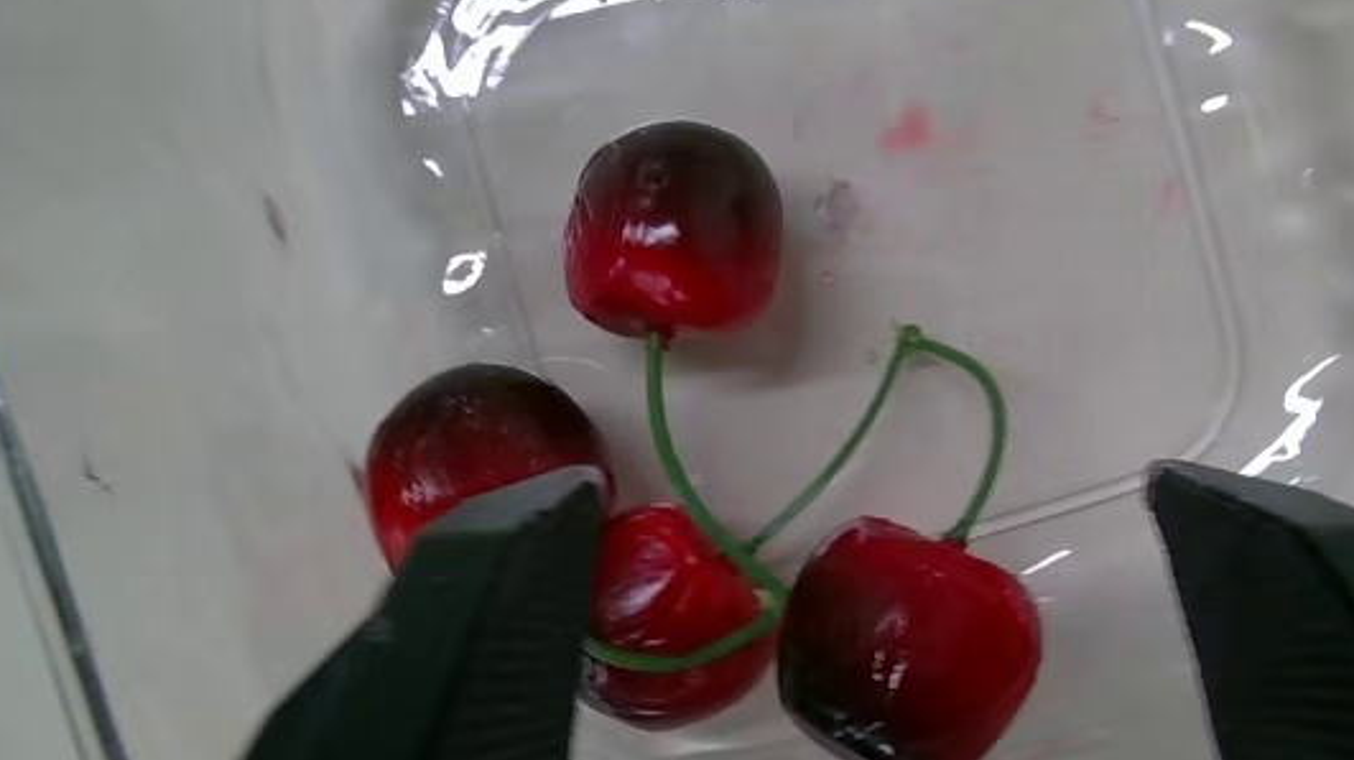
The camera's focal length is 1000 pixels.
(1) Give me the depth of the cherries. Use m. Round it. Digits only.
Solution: 0.11
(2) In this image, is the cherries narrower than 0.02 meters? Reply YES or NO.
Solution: NO.
